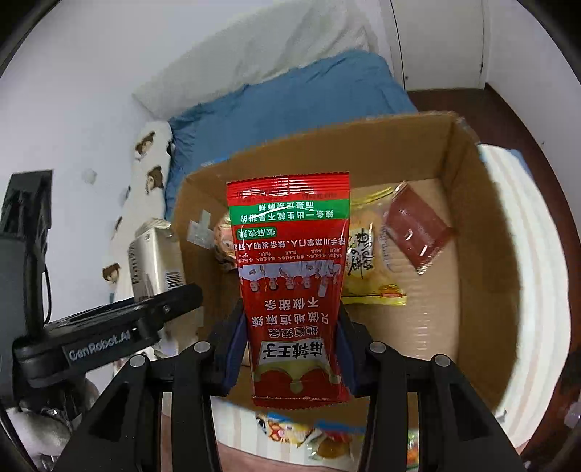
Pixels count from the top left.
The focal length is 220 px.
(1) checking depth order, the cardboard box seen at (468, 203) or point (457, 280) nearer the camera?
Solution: Going with the cardboard box seen at (468, 203).
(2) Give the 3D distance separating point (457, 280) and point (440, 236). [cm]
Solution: Best guess: 5 cm.
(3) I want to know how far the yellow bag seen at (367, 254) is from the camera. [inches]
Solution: I'd say 8 in.
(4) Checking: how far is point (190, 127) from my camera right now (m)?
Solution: Approximately 1.19 m.
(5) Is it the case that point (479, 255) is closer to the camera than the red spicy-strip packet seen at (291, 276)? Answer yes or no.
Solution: no
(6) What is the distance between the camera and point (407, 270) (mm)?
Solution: Close to 220 mm.
